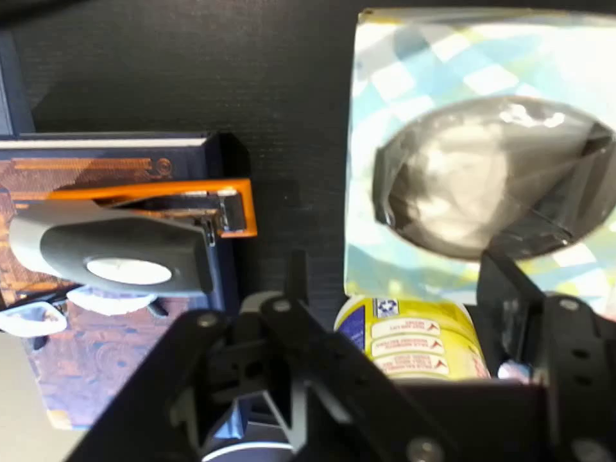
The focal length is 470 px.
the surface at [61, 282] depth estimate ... 31.5cm
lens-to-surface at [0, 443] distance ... 116.7cm
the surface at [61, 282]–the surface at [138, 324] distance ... 5.7cm
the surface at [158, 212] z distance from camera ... 26.1cm
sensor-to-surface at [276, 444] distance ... 39.7cm
